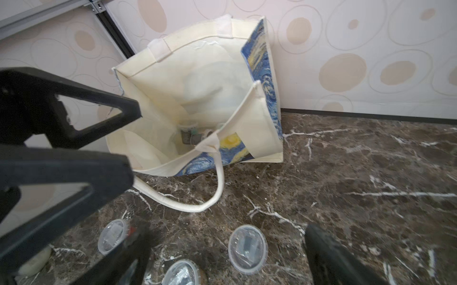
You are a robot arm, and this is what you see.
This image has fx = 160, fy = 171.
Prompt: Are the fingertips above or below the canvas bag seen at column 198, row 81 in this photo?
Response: Below

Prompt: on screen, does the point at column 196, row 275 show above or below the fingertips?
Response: Below

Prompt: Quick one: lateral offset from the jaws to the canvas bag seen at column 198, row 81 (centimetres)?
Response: Left 8 cm

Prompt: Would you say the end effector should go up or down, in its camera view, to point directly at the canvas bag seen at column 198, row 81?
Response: Up

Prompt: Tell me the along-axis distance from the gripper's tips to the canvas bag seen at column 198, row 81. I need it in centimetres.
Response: 38 cm

